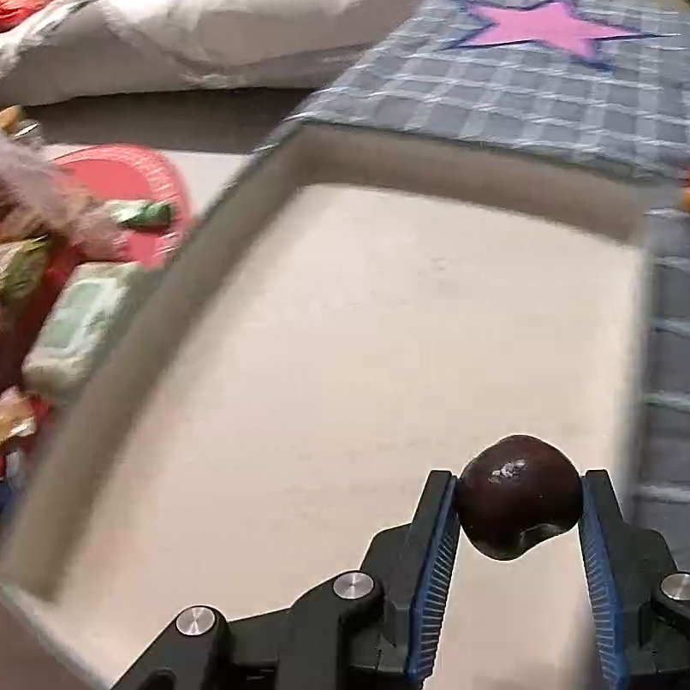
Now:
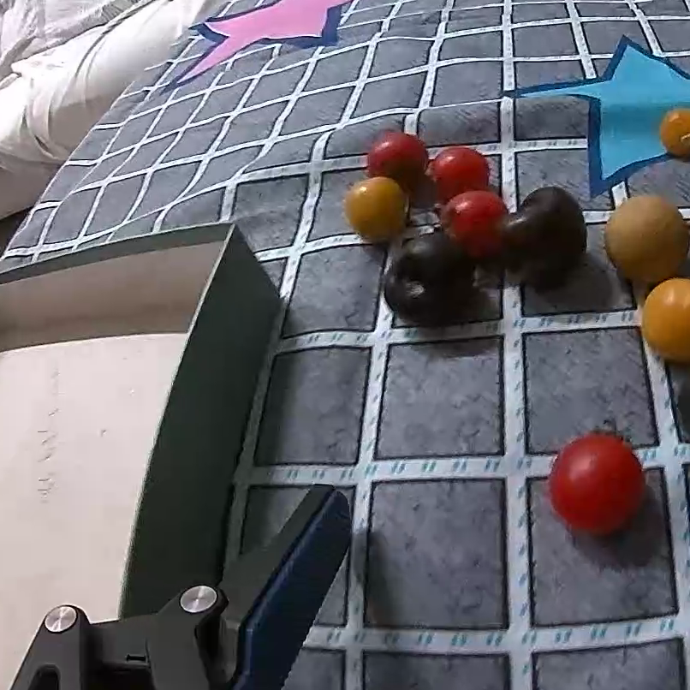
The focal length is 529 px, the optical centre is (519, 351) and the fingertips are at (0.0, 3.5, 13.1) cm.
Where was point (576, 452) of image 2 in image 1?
out of view
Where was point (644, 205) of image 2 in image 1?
out of view
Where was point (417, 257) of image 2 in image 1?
out of view
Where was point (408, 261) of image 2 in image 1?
out of view
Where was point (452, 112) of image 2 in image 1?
out of view
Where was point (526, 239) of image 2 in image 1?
out of view
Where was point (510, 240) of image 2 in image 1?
out of view
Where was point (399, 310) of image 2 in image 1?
out of view
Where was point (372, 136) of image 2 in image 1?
[674, 158]
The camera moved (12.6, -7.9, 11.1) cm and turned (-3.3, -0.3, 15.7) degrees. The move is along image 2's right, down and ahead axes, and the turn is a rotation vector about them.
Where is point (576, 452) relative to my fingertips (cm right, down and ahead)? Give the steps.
Same point in image 1: out of view, so can't triangulate
Depth by eye ≈ 11.4 cm
Right of the camera = (x − centre x) × depth ÷ focal length = (576 − 519) × 11.4 ÷ 529 = 1.2 cm
Down from the camera = (y − centre y) × depth ÷ focal length = (452 − 351) × 11.4 ÷ 529 = 2.2 cm
Offset = (right, down, depth) − fingertips = (1.2, 2.2, 11.4) − (0.0, 3.5, 13.1) = (1.2, -1.3, -1.7) cm
Is that point where the fingertips would close? maybe
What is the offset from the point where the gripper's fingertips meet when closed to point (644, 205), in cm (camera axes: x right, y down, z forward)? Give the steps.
Same point in image 1: out of view, so can't triangulate
Depth by eye ≈ 14.6 cm
Right of the camera ≈ 3.6 cm
Down from the camera ≈ -4.2 cm
Offset = (right, down, depth) − fingertips = (3.6, -4.2, 14.6) − (0.0, 3.5, 13.1) = (3.6, -7.7, 1.5) cm
Is that point where the fingertips would close? no
